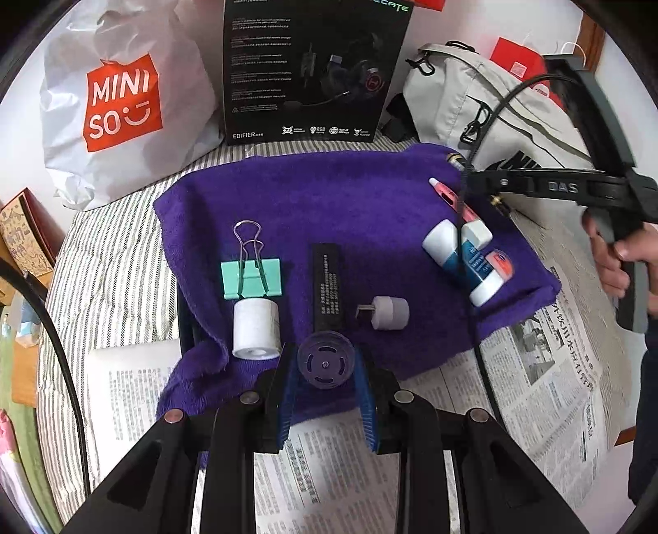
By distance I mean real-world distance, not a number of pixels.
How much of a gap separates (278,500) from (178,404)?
8.6 centimetres

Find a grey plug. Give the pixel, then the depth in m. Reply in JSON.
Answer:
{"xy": [390, 313], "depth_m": 0.160}

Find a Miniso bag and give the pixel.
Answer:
(119, 103)

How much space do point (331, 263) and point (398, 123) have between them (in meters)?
0.314

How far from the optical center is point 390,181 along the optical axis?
0.861 ft

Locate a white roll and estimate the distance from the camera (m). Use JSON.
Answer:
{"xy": [256, 329], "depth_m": 0.138}

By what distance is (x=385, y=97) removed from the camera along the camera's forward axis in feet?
0.859

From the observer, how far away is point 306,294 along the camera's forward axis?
0.598ft

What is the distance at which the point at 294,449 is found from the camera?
0.132 meters

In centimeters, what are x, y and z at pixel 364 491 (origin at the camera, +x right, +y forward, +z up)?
(2.6, 12.0, -13.2)

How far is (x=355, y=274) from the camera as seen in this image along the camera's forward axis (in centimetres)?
19.7

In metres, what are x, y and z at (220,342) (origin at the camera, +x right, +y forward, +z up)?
(-0.062, 0.138, -0.034)

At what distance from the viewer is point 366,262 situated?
0.671 ft

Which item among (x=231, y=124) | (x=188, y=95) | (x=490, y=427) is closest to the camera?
(x=490, y=427)

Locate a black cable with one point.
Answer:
(462, 205)

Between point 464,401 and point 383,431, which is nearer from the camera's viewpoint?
point 383,431

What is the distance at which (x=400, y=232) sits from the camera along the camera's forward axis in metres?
0.229

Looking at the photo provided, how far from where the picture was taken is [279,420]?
0.071 metres

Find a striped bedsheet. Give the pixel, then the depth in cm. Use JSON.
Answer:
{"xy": [107, 279], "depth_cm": 16.8}

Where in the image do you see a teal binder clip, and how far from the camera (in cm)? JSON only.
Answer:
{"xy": [252, 278], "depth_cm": 16.9}

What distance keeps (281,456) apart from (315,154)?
0.254 meters

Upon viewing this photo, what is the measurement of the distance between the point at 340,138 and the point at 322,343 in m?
0.303

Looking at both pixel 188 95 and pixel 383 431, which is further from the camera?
pixel 188 95
